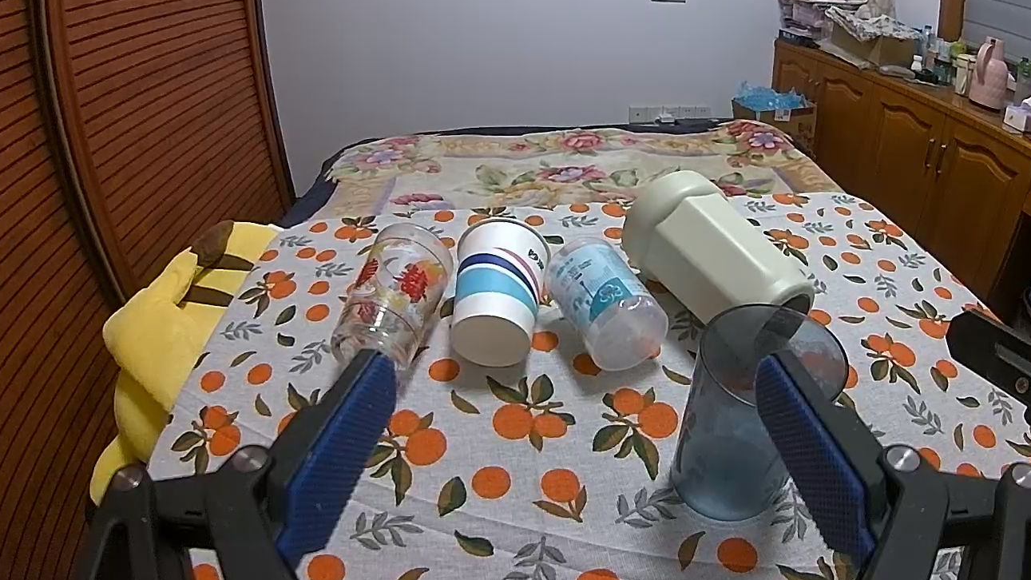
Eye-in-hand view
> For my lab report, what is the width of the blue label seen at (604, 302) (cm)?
The blue label seen at (604, 302): about 5.2 centimetres.
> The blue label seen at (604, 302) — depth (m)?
0.295 metres or so.
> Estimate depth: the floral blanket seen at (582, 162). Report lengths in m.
1.321 metres, roughly.
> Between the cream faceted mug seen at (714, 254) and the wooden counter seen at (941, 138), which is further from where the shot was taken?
The wooden counter is deeper.
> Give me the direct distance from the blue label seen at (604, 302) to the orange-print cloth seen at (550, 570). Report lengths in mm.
Somewhere around 159 millimetres.
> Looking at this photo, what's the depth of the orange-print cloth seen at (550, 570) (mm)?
It's 189 millimetres away.
